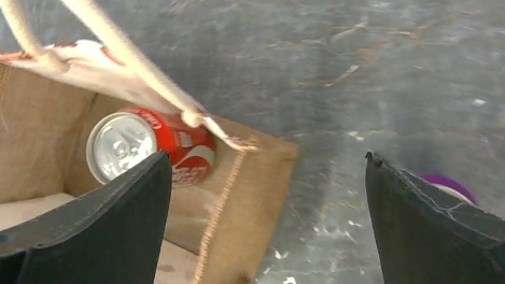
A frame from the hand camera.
Prompt: Do we move right or left to line up with the bag at (33, 101)?
a) right
b) left
Response: b)

Prompt: how much to nudge the hand left or right for the red cola can
a) left by 0.094 meters
b) right by 0.094 meters
Response: a)

Prompt: Along the direction of approach, how far does the bag at (33, 101) lie ahead of the tips?
a) 0.193 meters
b) 0.135 meters
Response: b)

